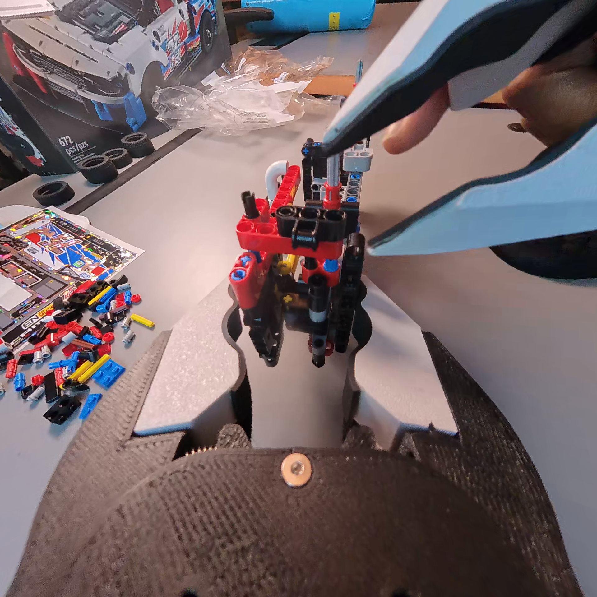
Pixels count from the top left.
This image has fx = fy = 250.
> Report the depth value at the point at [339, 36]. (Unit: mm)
About 722 millimetres.
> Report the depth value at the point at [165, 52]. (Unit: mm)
About 417 millimetres.
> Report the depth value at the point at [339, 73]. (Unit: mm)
About 494 millimetres.
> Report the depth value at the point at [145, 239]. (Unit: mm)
About 283 millimetres.
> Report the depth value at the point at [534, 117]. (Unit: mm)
About 106 millimetres.
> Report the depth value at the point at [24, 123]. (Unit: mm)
About 337 millimetres.
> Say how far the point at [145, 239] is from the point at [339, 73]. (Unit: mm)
About 502 millimetres.
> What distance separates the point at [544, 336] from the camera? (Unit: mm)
About 184 millimetres.
